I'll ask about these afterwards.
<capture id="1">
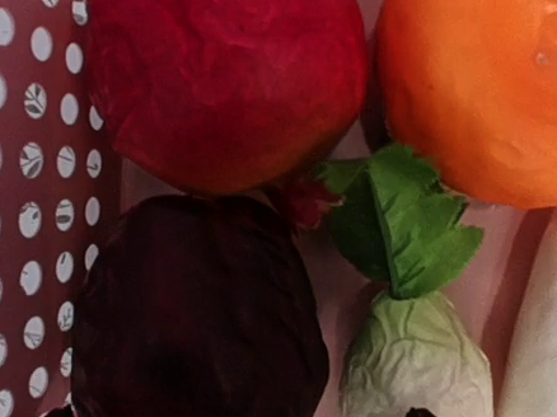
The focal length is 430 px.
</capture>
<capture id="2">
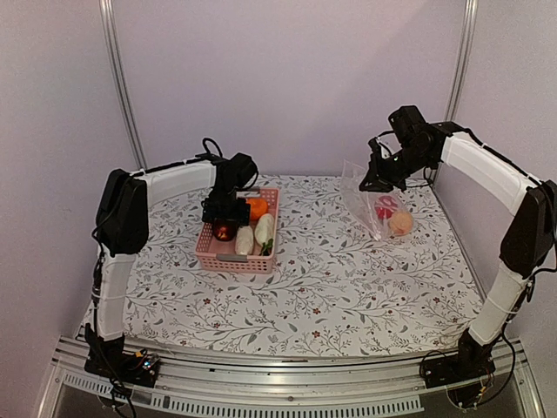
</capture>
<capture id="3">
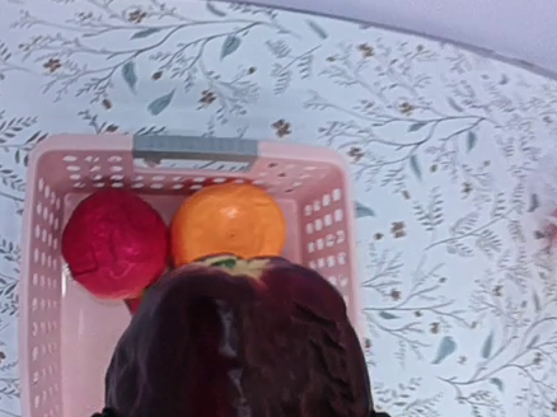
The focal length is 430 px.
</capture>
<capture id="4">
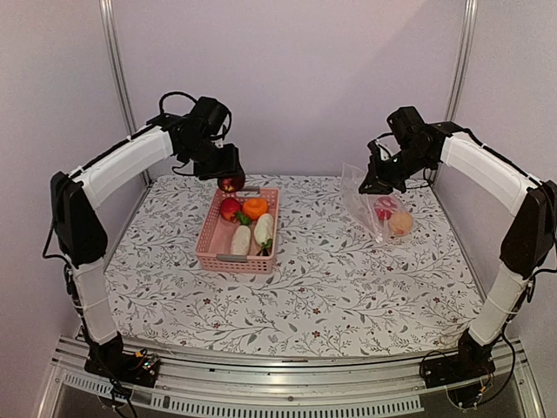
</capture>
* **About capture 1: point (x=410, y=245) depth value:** 107 mm.
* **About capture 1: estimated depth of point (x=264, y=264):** 91 mm.
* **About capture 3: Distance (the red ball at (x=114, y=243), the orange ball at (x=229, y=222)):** 77 mm.
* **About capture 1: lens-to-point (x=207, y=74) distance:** 75 mm.
